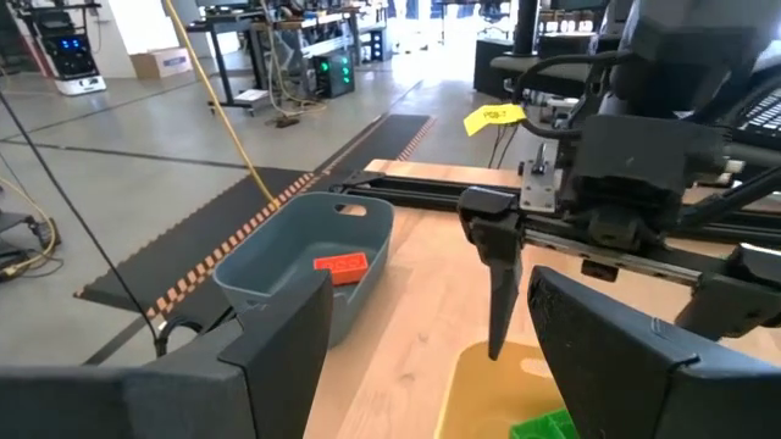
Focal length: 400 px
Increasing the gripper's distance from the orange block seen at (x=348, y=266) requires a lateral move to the right.
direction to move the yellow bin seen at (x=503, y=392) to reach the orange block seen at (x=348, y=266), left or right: left
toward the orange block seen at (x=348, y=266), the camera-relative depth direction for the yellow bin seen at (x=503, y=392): farther
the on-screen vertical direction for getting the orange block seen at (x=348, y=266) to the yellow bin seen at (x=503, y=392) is down
